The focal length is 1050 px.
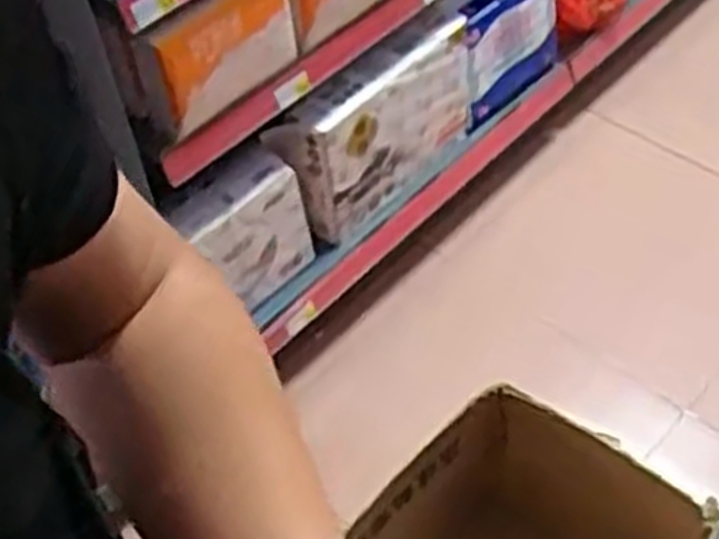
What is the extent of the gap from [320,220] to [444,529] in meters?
0.73

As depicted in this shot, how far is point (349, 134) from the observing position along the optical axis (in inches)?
62.62

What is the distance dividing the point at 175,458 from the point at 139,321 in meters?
0.06

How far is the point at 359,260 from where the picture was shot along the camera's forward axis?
1.83m

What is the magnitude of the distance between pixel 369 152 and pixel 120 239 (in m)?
1.22

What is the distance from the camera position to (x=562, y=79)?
6.439 ft

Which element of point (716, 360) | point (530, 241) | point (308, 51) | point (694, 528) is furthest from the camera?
point (530, 241)

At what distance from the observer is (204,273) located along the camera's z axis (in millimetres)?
477

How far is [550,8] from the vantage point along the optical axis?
188.8 centimetres

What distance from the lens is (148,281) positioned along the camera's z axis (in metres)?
0.46

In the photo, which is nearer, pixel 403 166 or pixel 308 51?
pixel 308 51

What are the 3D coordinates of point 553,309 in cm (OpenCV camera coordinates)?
(42.4, 8.7, 228.4)

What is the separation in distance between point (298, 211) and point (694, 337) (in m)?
0.95

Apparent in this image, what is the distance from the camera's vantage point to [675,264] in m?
2.13

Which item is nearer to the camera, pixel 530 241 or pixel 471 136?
pixel 471 136

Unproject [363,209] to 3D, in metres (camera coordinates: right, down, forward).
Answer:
(0.007, -0.101, 1.742)

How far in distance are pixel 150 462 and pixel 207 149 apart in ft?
3.27

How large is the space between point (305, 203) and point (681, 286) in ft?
2.92

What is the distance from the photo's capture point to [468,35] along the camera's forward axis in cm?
175.2

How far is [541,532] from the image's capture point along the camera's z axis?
3.354ft

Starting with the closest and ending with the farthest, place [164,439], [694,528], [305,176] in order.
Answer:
[164,439] → [694,528] → [305,176]

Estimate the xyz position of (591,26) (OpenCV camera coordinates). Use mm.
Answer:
(439, -460, 1968)

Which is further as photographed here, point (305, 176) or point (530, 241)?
point (530, 241)
